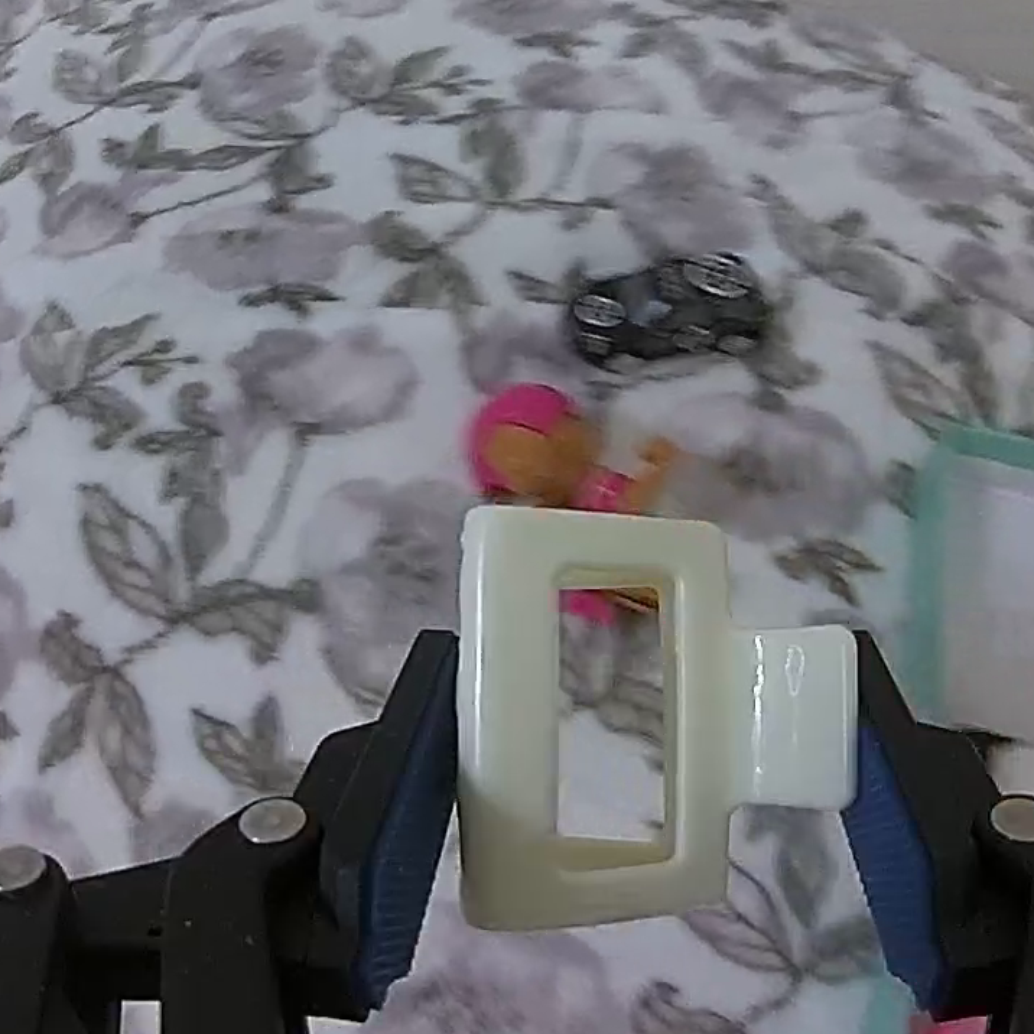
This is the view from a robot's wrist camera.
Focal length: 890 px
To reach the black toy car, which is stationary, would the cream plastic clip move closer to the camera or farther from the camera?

farther

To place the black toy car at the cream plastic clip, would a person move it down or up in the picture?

down

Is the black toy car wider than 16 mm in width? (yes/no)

Yes.

